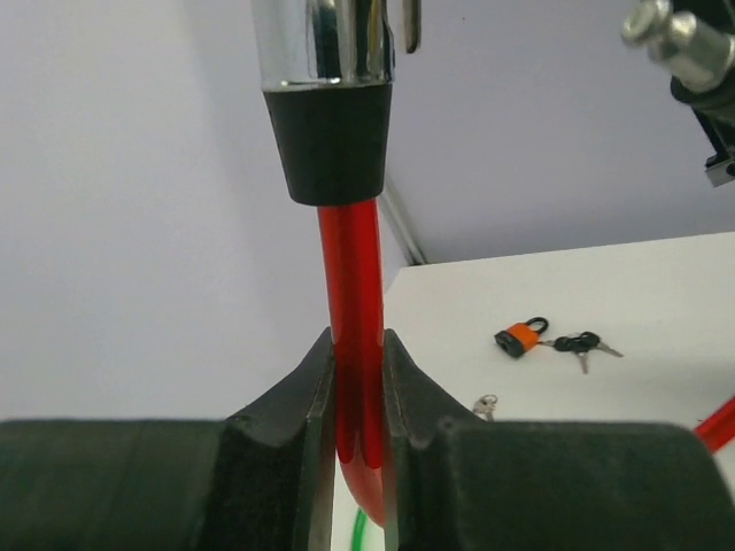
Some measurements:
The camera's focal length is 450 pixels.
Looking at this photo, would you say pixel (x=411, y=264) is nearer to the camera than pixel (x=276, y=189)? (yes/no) no
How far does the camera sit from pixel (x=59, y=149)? 44.3 centimeters
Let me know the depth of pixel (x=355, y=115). 7.7 centimeters
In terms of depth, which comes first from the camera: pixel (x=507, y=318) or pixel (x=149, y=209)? pixel (x=149, y=209)
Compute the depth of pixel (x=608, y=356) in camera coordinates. 53.7 centimeters
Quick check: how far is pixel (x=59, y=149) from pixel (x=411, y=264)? 65.3 centimeters
